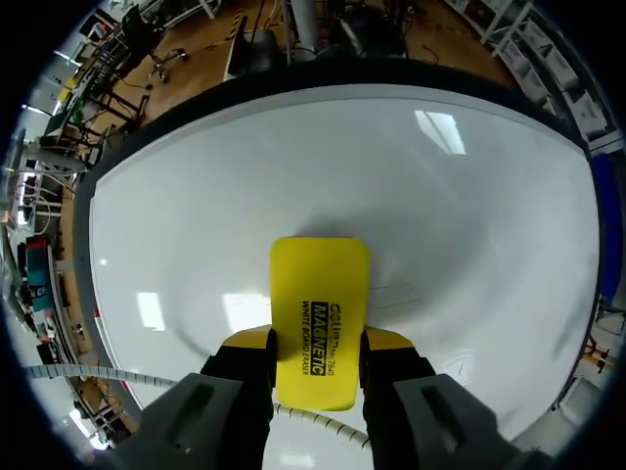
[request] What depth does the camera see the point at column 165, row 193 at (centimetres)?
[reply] 14.3 centimeters
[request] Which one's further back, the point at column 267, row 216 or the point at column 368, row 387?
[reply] The point at column 267, row 216
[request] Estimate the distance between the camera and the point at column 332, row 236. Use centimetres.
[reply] 12.9 centimeters
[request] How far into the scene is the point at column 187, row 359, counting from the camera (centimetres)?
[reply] 14.1 centimeters
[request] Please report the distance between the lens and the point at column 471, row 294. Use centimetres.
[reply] 12.0 centimeters
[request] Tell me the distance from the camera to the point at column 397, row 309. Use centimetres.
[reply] 12.6 centimeters
